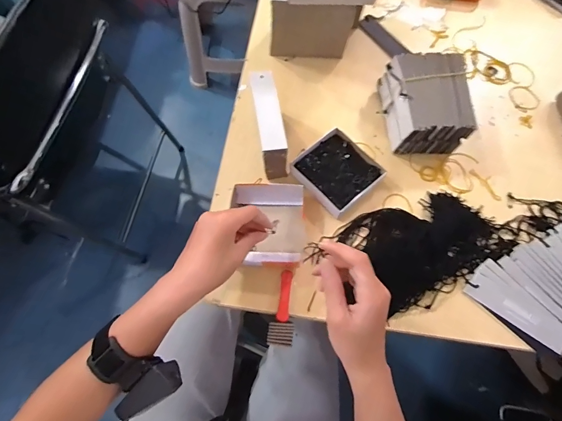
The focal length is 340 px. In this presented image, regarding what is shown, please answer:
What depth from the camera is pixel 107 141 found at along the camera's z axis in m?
1.386

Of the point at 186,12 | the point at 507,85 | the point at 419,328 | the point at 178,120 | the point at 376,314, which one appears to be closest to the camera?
the point at 376,314

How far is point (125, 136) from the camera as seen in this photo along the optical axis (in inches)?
52.80

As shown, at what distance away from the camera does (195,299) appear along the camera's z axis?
0.361 m

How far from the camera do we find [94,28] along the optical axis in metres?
0.778

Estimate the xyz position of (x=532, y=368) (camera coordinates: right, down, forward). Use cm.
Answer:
(72.1, 45.2, 97.3)

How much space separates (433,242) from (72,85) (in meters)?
0.761

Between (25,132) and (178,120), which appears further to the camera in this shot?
(178,120)

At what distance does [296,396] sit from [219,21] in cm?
160.8

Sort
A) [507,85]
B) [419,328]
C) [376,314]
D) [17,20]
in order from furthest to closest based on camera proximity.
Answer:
[507,85]
[17,20]
[419,328]
[376,314]

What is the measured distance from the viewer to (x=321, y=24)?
0.535 m

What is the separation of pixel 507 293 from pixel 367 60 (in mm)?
426

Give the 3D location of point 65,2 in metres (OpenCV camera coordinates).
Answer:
(-0.393, -0.379, 0.619)

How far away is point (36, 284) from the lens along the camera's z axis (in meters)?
1.200

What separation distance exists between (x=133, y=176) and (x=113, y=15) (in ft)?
3.381

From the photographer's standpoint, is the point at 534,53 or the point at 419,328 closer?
the point at 419,328

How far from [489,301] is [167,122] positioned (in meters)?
1.363

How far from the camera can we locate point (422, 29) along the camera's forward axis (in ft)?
2.024

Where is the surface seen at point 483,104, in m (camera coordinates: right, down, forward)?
(0.336, -0.176, 0.563)

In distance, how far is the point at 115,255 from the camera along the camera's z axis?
4.042 feet

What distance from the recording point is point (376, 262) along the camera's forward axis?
46.4 cm

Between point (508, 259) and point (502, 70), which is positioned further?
point (502, 70)

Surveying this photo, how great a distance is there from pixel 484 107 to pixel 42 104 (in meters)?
0.791
